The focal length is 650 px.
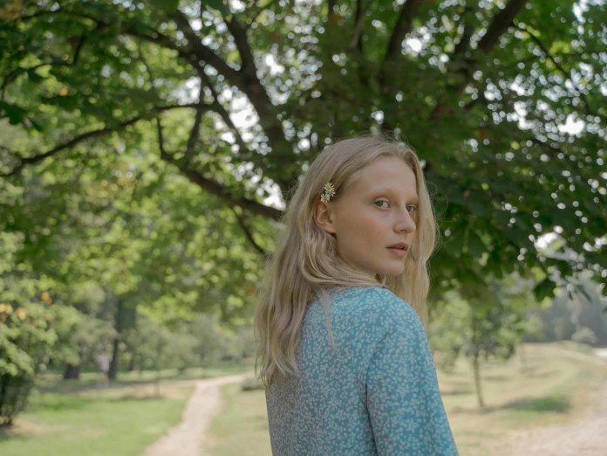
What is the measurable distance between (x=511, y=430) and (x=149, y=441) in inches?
327

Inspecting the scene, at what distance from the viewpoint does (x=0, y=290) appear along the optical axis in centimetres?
920

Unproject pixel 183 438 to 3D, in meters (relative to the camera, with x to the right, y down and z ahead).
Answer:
(-2.73, 4.78, 14.94)

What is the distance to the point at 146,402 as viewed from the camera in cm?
2106

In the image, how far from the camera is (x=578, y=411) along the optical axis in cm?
1667

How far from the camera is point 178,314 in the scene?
11.1 meters

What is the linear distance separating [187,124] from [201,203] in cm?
138

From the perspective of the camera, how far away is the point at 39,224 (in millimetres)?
7025

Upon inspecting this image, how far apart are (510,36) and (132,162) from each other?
18.5 ft

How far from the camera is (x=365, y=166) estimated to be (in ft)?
4.35

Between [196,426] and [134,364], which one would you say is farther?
[134,364]

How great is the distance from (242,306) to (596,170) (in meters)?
6.44

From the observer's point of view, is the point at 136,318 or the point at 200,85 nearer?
the point at 200,85

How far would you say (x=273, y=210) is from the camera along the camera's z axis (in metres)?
6.17

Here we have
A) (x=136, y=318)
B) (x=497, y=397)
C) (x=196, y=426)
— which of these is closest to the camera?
(x=196, y=426)

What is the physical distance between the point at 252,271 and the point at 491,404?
12.0 meters

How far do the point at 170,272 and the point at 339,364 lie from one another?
371 inches

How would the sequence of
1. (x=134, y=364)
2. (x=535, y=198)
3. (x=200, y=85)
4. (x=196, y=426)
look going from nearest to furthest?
(x=535, y=198), (x=200, y=85), (x=196, y=426), (x=134, y=364)

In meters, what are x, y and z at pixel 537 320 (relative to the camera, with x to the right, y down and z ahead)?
(7.35, 2.89, 20.44)

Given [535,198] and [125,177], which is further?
[125,177]

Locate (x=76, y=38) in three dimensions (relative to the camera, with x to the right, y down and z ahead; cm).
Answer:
(-208, -174, 603)

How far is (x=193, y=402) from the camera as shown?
21.4m

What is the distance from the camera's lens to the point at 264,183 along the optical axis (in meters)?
6.37
